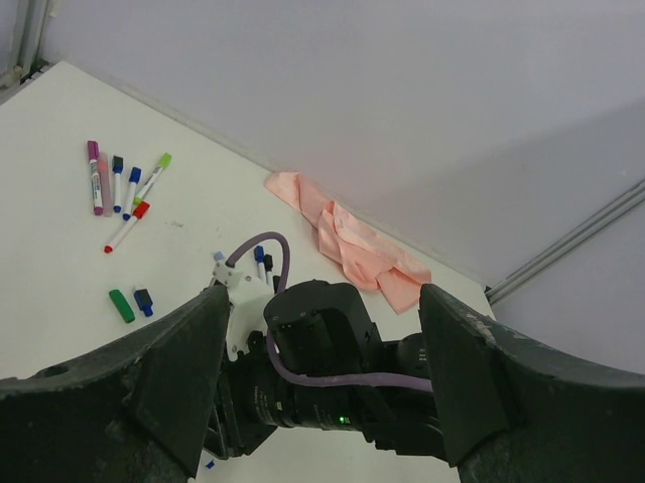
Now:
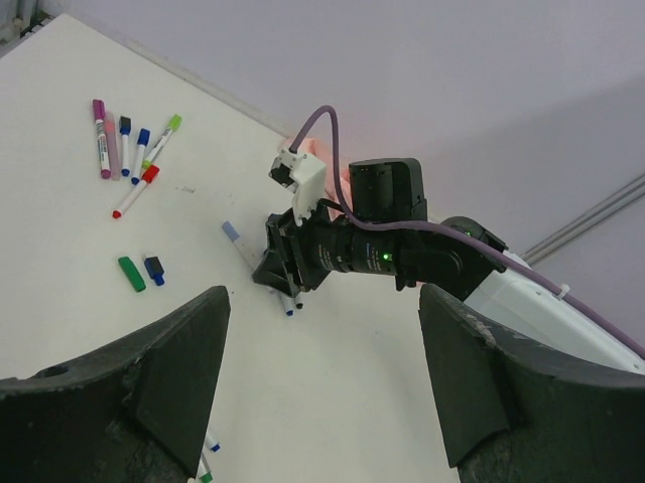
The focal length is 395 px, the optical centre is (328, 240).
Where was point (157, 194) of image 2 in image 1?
[147, 229]
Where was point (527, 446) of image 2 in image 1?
on the gripper
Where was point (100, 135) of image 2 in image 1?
[93, 174]
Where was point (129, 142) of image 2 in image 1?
[121, 180]
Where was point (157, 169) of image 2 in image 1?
[147, 205]
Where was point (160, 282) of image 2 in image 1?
[149, 313]
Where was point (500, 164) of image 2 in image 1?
[476, 195]
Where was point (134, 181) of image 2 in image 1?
[125, 217]
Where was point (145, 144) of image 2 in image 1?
[136, 181]
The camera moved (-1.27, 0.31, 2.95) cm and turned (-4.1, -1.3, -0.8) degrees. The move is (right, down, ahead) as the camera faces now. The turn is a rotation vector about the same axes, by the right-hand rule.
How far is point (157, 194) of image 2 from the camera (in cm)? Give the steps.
In image 1: (147, 229)
Lens distortion: small
With the camera's turn undone = (147, 229) rotated by (4.1, 1.3, 0.8) degrees = (157, 198)
Disparity in y = 198 - 194 = 4 px, too small to triangulate
Estimated depth ≈ 51.5 cm
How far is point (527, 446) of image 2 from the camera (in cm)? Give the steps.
In image 1: it moves with the camera, so can't triangulate
Estimated depth ≈ 7.0 cm
